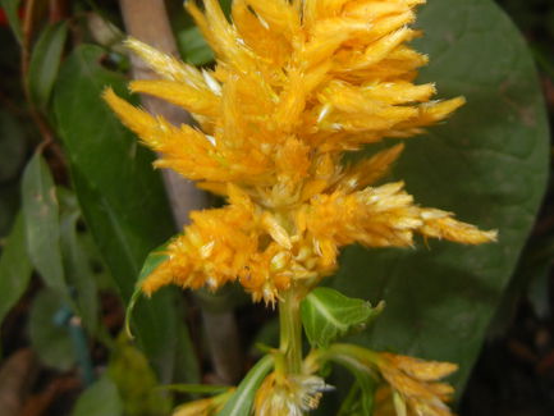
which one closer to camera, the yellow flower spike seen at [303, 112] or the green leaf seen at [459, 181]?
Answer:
the yellow flower spike
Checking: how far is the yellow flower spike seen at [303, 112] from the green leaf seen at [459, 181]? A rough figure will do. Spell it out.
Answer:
eight centimetres
